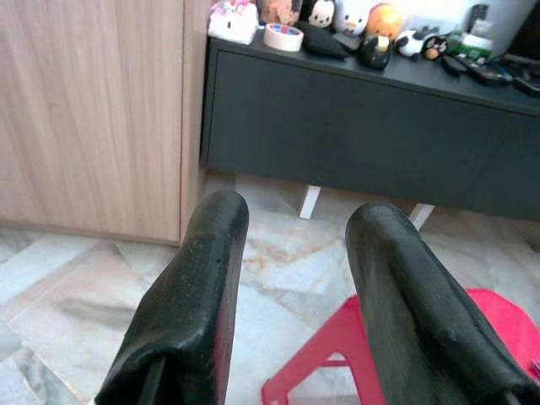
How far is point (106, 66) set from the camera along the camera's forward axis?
0.602m

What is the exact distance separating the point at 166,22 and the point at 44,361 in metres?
0.714

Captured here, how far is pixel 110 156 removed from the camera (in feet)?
2.382

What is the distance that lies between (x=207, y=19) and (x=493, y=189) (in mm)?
916

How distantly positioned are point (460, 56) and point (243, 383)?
1.154m

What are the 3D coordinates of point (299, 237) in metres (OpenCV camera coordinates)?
(0.099, 0.122, 1.146)

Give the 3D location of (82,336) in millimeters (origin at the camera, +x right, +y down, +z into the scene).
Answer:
(-422, 303, 761)

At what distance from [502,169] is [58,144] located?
44.48 inches

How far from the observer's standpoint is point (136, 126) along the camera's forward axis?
0.680 metres

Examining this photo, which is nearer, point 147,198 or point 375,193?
point 147,198

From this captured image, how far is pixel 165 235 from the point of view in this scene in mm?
892

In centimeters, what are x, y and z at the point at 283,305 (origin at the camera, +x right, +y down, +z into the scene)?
(3.5, 28.8, 93.6)

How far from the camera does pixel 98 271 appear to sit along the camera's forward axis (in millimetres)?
889

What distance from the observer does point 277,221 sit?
1.183 metres

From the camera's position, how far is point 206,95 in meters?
0.818

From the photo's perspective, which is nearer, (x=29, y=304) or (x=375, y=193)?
(x=29, y=304)

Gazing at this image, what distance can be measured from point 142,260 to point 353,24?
90.5 cm

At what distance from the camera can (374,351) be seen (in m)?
0.087

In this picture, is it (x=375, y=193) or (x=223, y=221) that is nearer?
(x=223, y=221)

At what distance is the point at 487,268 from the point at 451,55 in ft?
2.430

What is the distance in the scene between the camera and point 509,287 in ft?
3.783

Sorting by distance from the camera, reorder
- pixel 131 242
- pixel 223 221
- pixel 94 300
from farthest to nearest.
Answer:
pixel 131 242 > pixel 94 300 > pixel 223 221

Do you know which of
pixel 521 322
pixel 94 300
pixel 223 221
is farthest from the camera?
pixel 94 300
